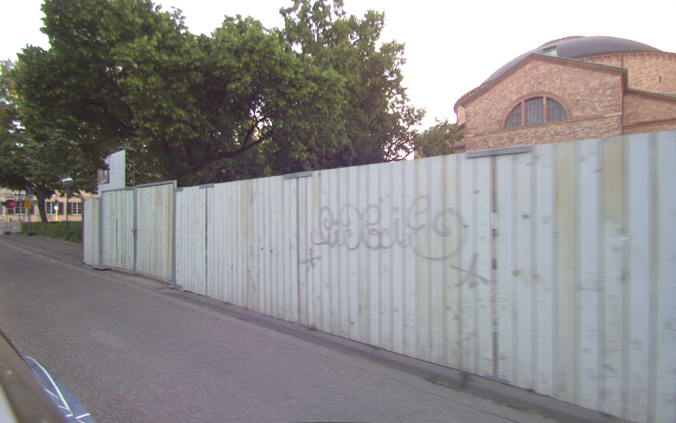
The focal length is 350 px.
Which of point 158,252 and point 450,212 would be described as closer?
point 450,212

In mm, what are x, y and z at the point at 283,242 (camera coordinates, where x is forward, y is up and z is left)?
(4905, -437, 687)

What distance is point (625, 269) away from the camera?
2.49 meters

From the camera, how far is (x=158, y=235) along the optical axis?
7.84 meters

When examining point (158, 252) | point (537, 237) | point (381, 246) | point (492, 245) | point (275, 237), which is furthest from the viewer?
point (158, 252)

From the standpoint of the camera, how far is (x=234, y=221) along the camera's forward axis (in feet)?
18.8

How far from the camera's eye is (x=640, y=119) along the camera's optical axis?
39938mm

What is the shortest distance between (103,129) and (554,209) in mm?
17208

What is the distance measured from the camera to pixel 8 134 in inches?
1096

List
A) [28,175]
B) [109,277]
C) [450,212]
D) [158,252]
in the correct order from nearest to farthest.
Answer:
1. [450,212]
2. [158,252]
3. [109,277]
4. [28,175]

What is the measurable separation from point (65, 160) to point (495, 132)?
145 feet

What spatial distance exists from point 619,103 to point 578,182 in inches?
23.9

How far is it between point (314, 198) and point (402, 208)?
1263mm

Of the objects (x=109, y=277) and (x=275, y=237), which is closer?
(x=275, y=237)

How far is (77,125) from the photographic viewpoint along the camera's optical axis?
51.1ft

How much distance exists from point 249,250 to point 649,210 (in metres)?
4.64

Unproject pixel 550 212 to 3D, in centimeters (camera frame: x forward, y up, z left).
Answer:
(281, -1, -174)

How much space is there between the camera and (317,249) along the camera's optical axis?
4458 mm

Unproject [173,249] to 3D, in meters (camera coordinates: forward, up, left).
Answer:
(7.26, -0.77, 3.29)

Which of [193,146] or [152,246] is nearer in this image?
[152,246]

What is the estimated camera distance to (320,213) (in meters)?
4.42

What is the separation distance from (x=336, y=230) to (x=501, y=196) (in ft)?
6.17

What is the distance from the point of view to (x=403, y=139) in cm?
2191
